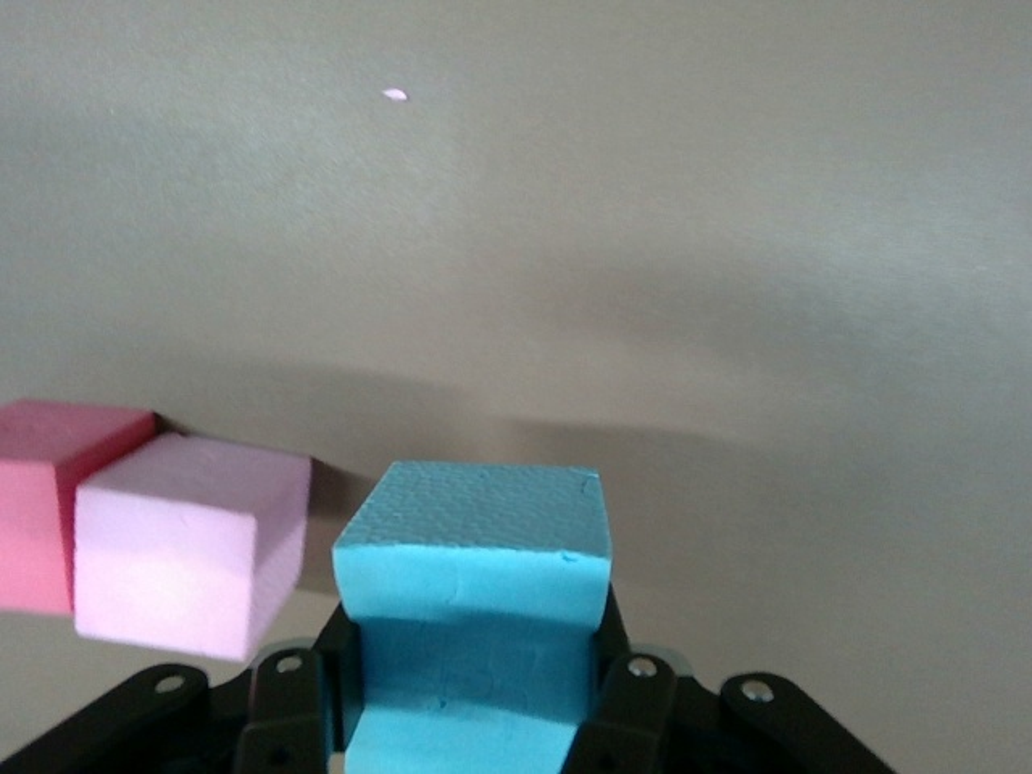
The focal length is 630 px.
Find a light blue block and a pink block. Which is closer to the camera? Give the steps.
Light blue block: pixel (471, 568), depth ≈ 12.4 cm
Pink block: pixel (191, 524), depth ≈ 21.7 cm
Depths: 12.4 < 21.7
Answer: light blue block
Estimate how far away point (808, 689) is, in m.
0.29
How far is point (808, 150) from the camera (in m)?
0.23
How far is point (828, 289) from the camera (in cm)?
24.6
